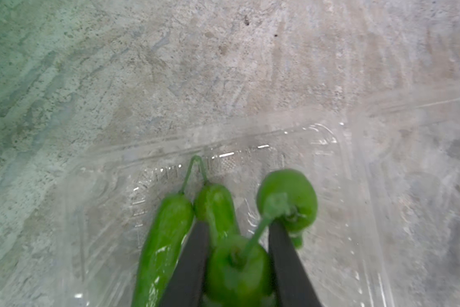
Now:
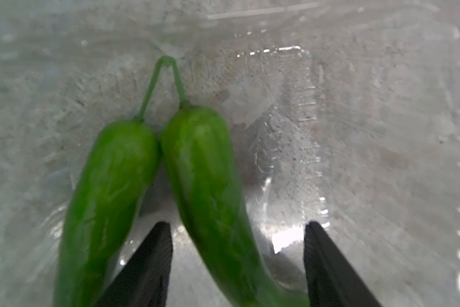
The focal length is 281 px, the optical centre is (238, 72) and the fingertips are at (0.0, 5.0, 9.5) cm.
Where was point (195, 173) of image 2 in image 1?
[215, 220]
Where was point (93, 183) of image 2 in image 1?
[160, 228]
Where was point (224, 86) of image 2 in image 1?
[227, 171]
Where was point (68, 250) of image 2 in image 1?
[145, 273]
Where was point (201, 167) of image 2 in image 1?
[218, 217]
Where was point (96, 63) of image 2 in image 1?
[156, 162]
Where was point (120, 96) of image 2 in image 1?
[167, 181]
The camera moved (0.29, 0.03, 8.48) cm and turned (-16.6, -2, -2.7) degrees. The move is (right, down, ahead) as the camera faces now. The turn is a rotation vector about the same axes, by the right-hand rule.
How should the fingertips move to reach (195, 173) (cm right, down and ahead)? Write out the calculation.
In image 1: (215, 220)
Lens distortion: small, but non-square pixels can throw off triangulation
Estimated depth ≈ 8.2 cm
Right of the camera ≈ -1.3 cm
Down from the camera ≈ 2.8 cm
From the fingertips = (right, down, depth) - fingertips = (-1.3, 2.8, 8.2) - (0.0, 5.0, 9.5) = (-1.3, -2.2, -1.3) cm
Would closing now pinch that exact spot? no
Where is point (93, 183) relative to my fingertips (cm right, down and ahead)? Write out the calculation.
In image 1: (160, 228)
Lens distortion: small
Corrected for the turn = (160, 228) rotated by (16.6, 2, 2.7) degrees = (173, 130)
Shift in x = 173 - 93 = 80 px
Pixels from centre = 173 - 238 = -65 px
Depth = (focal length · move right - pixels from centre · move ahead) / shift = (281 · 0.29 - (-65) · 8.48) / 80 = (81.49 - (-551.2)) / 80 = 632.69 / 80 = 7.9 cm
Right of the camera ≈ -4.1 cm
Down from the camera ≈ 2.9 cm
From the fingertips = (right, down, depth) - fingertips = (-4.1, 2.9, 7.9) - (0.0, 5.0, 9.5) = (-4.1, -2.1, -1.6) cm
Would closing now pinch that exact spot? no
